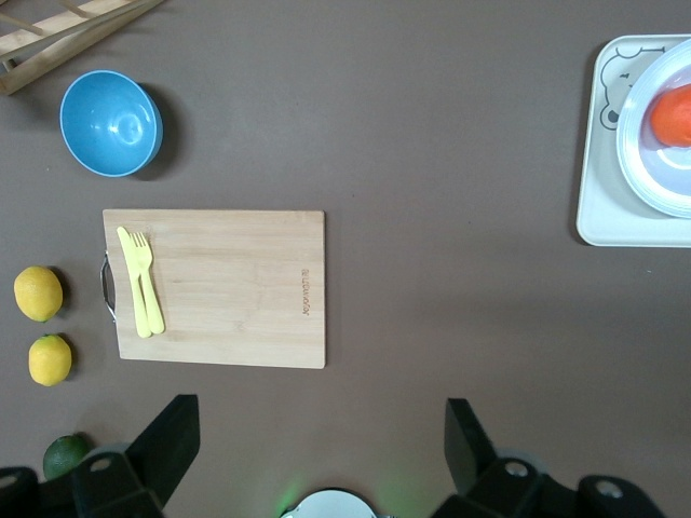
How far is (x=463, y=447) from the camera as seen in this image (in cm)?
12.5

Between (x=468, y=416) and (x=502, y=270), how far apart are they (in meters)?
0.501

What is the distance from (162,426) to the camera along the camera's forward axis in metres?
0.125

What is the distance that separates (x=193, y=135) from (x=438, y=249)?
38.6 cm

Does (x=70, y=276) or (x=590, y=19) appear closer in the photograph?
(x=590, y=19)

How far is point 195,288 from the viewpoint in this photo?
2.059 ft

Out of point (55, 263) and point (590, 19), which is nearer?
point (590, 19)

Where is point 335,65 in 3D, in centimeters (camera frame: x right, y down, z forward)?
(-1.8, -26.7, 56.0)

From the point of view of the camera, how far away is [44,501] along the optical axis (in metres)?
0.100

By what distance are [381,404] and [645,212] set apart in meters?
0.466

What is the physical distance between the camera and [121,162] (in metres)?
0.584

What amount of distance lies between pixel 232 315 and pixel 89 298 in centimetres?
23.8

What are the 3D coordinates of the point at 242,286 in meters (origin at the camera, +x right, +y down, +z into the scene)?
(-0.158, 0.034, 0.621)

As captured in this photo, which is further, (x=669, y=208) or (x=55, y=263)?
(x=55, y=263)

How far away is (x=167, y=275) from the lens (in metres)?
0.626

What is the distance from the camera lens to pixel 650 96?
53.3cm

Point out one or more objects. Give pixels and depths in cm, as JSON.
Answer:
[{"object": "plate", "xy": [646, 162], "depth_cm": 55.3}, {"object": "tray", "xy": [600, 205], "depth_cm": 56.8}]

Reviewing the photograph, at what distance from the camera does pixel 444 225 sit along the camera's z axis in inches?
23.33
